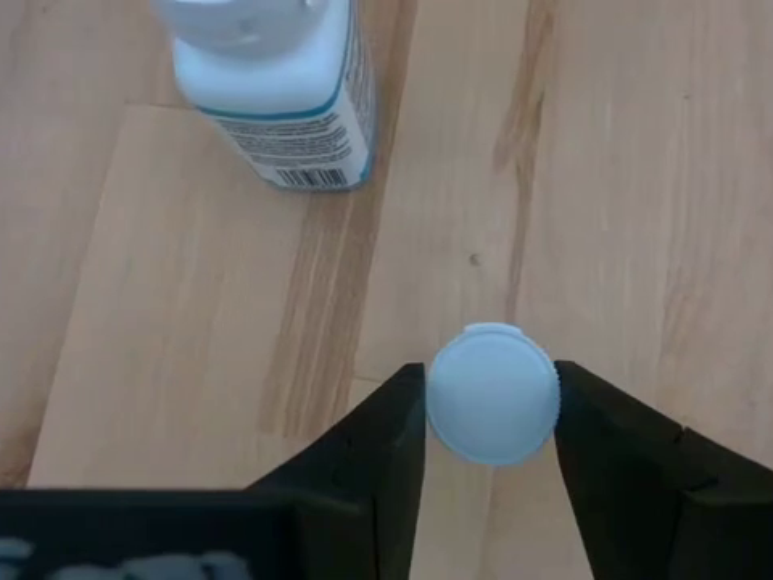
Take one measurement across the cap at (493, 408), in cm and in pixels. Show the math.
Physical size: about 2.6 cm
Edge pixels: (493, 324), (493, 464)
Size in the image = 464 - 324 = 140 px
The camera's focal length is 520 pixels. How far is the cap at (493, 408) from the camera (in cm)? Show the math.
Distance from the camera = focal length * physical size / size in the image = 520 * 2.6 / 140 = 9.7 cm
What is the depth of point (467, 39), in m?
0.177
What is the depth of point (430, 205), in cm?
16.9
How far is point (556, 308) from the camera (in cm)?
16.3
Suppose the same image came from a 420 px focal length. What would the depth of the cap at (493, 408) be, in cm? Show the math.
Distance from the camera = focal length * physical size / size in the image = 420 * 2.6 / 140 = 7.8 cm
